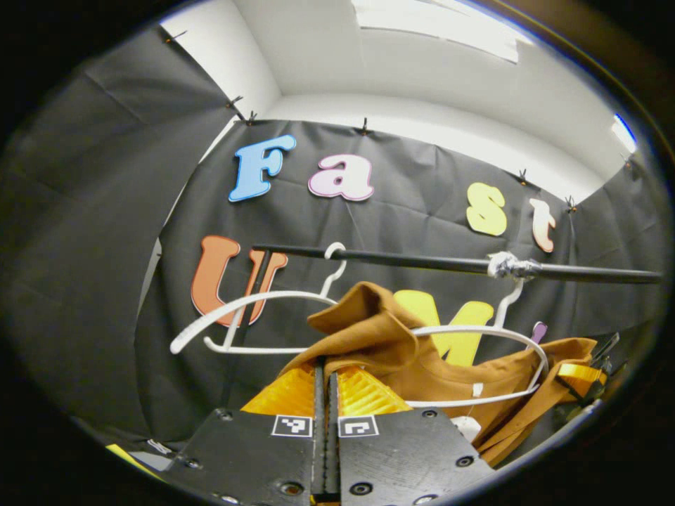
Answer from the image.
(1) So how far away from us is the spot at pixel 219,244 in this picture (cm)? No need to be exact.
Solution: Around 64 centimeters.
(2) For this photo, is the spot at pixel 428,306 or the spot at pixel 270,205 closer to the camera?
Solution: The spot at pixel 428,306, by the look of it.
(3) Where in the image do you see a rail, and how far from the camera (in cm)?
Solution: 442,263, 22 centimeters
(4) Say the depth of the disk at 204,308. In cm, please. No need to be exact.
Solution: No disk in view, so I can't say.
